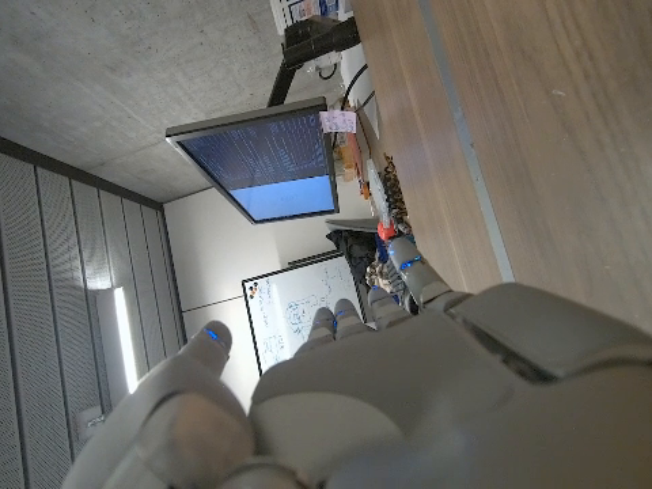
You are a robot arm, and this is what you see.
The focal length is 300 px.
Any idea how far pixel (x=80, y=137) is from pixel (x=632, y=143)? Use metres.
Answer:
1.997m
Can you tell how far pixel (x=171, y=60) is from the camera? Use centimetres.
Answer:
122.6cm
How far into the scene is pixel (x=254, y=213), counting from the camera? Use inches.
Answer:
46.5in
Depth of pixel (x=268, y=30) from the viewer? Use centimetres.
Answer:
125.3cm
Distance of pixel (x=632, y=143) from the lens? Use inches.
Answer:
5.4in
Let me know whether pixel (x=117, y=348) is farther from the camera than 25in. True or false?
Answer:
True
